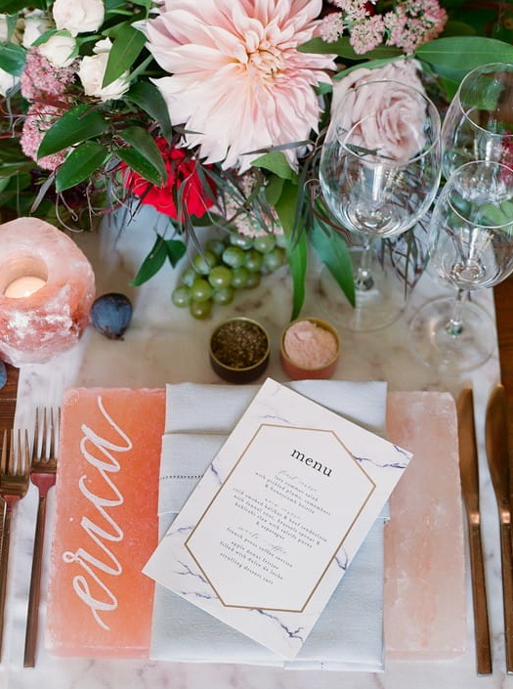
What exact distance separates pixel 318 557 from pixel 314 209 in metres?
0.39

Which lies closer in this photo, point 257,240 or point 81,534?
point 81,534

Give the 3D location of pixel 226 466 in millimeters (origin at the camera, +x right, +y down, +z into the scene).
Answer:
(-32, 128, 792)

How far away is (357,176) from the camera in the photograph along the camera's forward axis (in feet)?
2.61

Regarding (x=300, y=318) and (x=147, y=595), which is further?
(x=300, y=318)

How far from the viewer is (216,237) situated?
1015mm

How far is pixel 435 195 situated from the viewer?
0.80 meters

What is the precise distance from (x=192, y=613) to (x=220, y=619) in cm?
3

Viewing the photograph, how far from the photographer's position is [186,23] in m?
0.76

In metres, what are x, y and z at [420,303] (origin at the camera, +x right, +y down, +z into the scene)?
(0.21, -0.05, 0.99)

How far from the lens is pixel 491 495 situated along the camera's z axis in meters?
0.86

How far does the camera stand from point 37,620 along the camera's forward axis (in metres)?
0.79

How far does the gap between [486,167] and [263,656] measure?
56 cm

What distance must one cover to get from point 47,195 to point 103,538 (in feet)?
1.48

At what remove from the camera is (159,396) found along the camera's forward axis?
0.85 meters

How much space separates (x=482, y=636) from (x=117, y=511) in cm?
40

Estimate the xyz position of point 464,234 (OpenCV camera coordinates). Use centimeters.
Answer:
(22, -12, 81)

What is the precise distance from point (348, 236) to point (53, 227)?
13.6 inches

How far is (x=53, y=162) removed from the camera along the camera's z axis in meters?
0.84

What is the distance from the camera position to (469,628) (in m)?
0.79

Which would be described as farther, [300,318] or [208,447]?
[300,318]
